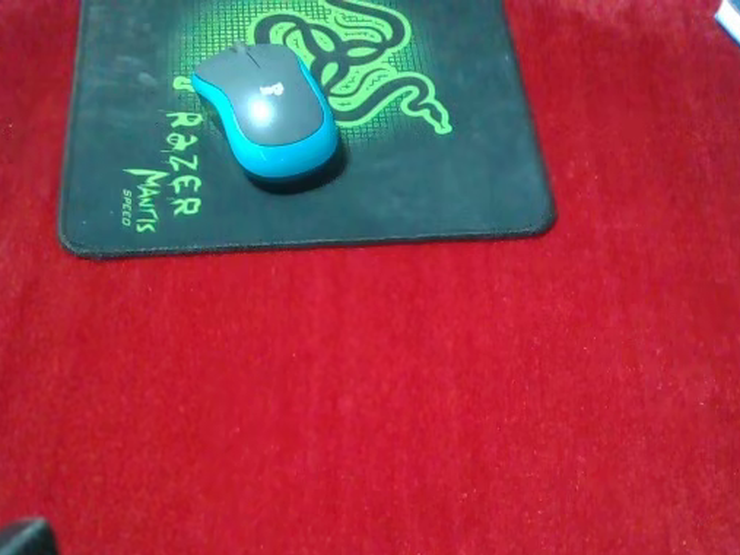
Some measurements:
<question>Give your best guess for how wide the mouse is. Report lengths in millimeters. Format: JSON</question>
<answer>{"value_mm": 52}</answer>
